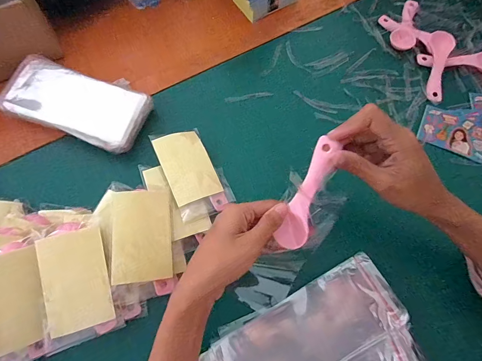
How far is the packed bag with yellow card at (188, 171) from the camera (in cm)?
37.8
